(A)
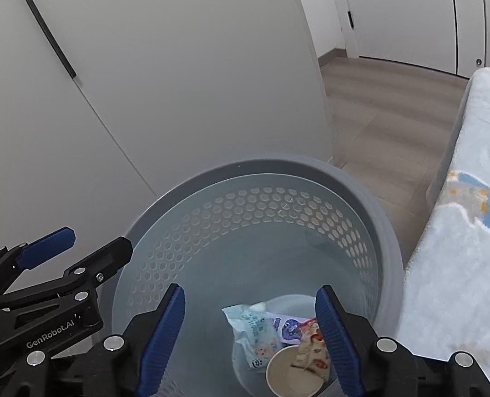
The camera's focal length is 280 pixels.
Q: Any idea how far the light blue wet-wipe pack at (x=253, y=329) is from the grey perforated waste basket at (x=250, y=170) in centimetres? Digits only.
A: 22.6
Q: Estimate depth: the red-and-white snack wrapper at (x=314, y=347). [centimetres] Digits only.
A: 29.1
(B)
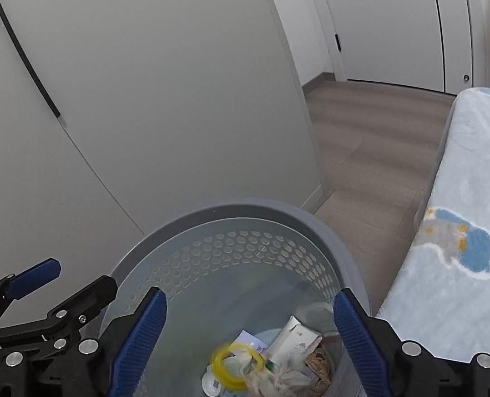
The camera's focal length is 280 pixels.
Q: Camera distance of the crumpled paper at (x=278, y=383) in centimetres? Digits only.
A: 28.5
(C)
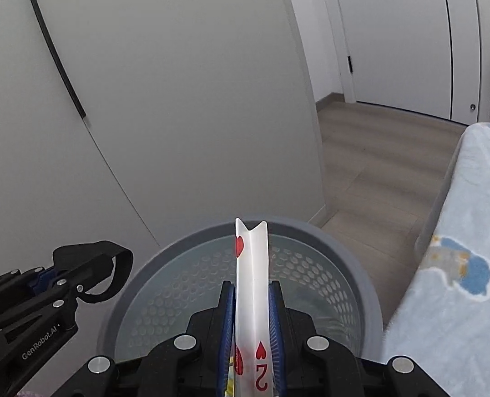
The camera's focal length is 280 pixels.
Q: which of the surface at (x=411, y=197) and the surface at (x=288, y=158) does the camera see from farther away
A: surface at (x=411, y=197)
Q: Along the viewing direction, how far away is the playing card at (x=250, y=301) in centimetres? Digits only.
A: 11.3
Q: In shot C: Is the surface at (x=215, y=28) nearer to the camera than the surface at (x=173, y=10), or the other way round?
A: surface at (x=173, y=10)
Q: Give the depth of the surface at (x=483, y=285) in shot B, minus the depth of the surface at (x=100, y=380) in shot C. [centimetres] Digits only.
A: 8.6
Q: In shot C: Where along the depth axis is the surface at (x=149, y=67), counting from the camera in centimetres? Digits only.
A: 41.0
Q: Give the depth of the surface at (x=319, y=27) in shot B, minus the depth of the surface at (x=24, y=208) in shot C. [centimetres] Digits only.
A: 105.9
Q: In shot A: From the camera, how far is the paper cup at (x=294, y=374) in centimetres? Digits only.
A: 28.2
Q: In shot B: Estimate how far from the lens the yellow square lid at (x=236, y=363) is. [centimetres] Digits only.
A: 35.0
